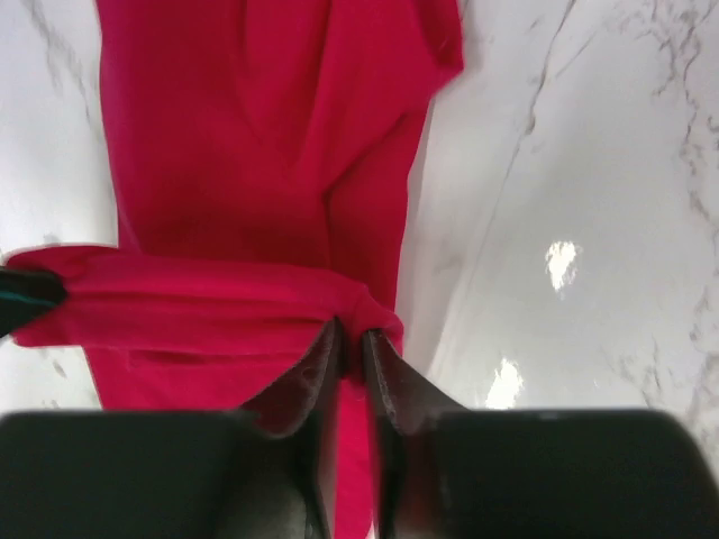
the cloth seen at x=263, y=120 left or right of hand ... left
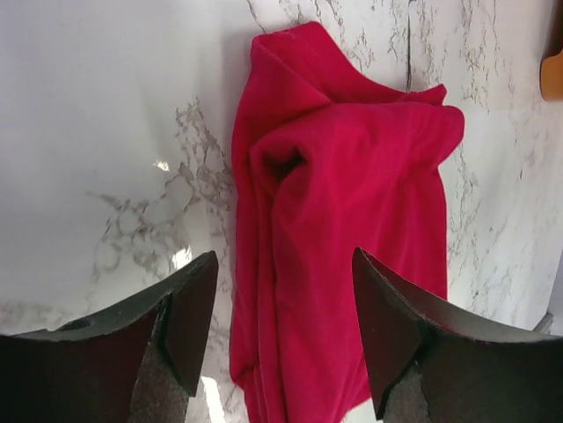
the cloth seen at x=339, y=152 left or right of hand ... right
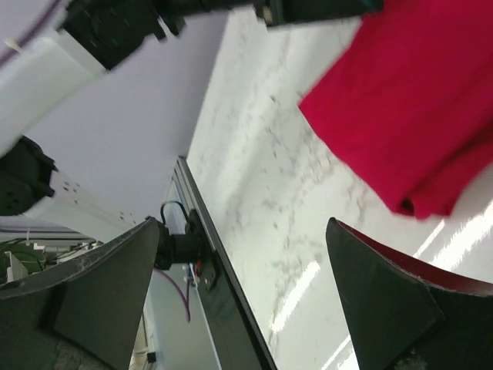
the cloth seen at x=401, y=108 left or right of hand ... right
